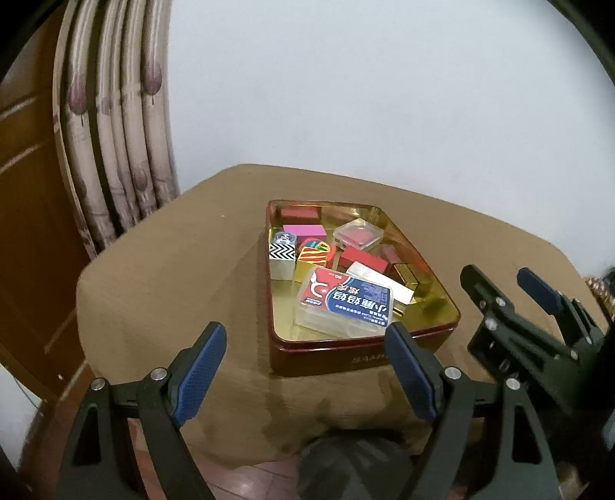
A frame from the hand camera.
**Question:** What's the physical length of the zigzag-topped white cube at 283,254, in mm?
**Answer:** approx. 42 mm

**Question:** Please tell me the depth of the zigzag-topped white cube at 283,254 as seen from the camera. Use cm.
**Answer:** approx. 26.0 cm

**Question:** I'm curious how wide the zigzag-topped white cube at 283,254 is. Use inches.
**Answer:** approx. 1.1 in

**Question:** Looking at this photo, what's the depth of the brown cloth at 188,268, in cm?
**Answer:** approx. 28.1 cm

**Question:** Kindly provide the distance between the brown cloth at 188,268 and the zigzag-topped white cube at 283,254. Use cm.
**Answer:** approx. 12.8 cm

